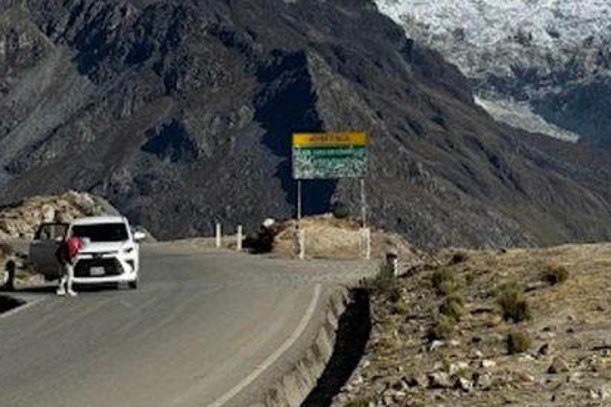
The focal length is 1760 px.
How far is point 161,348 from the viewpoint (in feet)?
85.6

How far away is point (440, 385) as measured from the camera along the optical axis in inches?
800

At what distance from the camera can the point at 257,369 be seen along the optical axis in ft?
78.5

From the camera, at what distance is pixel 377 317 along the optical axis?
108ft

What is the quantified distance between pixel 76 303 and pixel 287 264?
61.7ft

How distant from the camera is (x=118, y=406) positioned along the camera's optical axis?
64.3ft

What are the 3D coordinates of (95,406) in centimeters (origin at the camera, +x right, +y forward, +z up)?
(-231, 1951, -223)

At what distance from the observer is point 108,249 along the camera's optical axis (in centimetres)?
4009

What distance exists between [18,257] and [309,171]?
15995mm

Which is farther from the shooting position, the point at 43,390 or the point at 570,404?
the point at 43,390

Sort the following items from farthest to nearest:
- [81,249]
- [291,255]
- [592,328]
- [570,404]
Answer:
1. [291,255]
2. [81,249]
3. [592,328]
4. [570,404]

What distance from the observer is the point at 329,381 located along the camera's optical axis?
25.3 m

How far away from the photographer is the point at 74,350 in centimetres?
2576

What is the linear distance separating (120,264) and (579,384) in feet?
72.8

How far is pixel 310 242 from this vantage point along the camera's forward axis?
7258 cm

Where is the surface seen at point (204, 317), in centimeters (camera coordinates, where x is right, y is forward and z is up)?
(-183, 3209, -207)

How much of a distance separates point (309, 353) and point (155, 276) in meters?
21.4

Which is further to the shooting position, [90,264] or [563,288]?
[90,264]

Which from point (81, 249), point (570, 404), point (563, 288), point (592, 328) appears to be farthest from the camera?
point (81, 249)

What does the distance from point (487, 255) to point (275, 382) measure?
20862 millimetres

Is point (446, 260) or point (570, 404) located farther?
point (446, 260)

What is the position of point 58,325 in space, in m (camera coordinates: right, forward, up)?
(-4.21, 30.26, -2.07)

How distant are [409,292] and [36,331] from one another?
1084 cm
